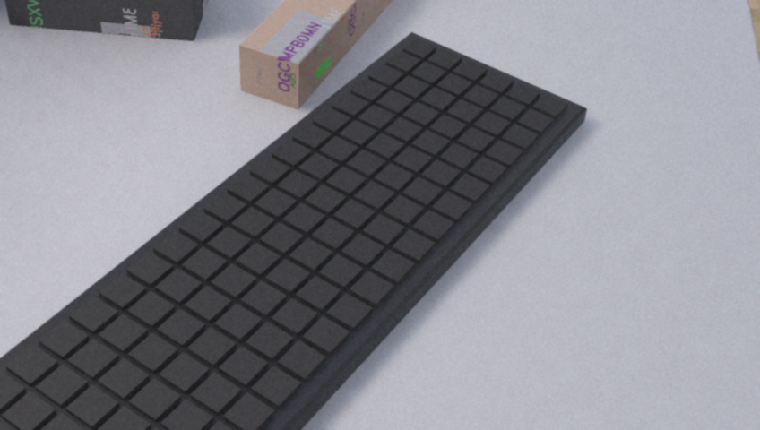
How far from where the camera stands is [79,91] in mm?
652

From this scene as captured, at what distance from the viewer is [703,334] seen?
0.540m

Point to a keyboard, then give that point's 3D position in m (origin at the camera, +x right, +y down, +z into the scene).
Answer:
(294,256), at (-0.043, 0.021, 0.538)

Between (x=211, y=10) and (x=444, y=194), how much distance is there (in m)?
0.247

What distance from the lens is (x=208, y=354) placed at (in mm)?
489

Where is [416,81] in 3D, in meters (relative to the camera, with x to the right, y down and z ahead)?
(0.022, -0.083, 0.654)

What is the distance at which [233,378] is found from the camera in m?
0.481

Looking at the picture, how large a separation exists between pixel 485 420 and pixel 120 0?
14.49 inches

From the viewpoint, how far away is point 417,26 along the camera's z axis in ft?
2.389

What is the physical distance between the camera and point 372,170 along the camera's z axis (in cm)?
59.0

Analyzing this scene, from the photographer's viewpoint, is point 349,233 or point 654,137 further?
point 654,137

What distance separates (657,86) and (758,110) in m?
0.065

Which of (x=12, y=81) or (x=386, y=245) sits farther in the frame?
(x=12, y=81)

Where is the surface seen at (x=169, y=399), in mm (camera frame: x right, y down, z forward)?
(-93, 82, 470)

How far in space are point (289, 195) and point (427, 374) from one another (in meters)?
0.130

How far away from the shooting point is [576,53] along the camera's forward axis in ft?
2.351

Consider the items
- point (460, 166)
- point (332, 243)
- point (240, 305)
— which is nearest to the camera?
point (240, 305)

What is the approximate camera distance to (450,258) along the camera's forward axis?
554 mm
